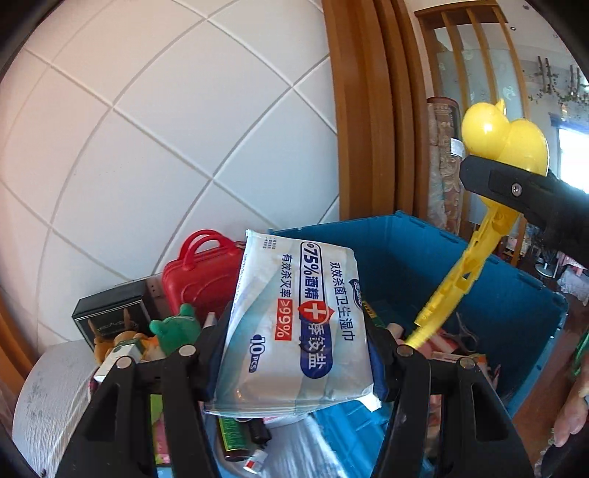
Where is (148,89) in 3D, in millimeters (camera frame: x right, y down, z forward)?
(-404, -447, 415)

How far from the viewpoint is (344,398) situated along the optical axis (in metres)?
0.07

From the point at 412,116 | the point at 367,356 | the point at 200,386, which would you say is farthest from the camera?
the point at 412,116

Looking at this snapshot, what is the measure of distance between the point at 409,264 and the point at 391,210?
30.6 centimetres

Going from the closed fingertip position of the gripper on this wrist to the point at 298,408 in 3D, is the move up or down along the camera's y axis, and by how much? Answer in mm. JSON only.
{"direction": "down", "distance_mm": 23}

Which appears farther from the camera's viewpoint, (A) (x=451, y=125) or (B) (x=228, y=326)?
(A) (x=451, y=125)

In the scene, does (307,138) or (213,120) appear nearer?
(213,120)

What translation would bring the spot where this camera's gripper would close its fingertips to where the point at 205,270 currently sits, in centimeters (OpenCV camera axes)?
(-21.4, 1.7, 39.4)

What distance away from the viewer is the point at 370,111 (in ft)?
2.10

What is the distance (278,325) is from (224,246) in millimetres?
543

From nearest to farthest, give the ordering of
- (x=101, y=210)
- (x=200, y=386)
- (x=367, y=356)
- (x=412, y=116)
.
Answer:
(x=200, y=386), (x=367, y=356), (x=101, y=210), (x=412, y=116)

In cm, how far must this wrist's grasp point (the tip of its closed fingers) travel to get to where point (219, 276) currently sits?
44.9

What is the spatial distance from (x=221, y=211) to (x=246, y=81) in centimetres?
42.0

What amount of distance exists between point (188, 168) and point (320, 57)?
2.002ft

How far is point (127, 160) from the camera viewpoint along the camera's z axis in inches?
18.39

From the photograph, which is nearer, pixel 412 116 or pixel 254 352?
pixel 254 352

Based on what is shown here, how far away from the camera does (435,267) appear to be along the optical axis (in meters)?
0.47

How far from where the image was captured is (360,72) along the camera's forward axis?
57.6 cm

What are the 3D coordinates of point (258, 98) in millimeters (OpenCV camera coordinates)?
(-105, -462, 575)

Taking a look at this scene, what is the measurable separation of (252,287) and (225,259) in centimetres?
48.9

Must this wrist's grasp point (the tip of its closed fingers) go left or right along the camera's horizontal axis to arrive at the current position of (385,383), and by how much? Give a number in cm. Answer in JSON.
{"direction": "right", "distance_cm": 3.3}

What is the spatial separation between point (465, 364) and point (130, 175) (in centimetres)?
71.6

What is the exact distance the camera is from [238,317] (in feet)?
0.28

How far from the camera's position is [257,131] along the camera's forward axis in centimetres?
61.5

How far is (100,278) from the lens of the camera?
517 millimetres

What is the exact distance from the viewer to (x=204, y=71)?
0.47 meters

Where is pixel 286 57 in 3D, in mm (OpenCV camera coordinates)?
(-21, -637, 550)
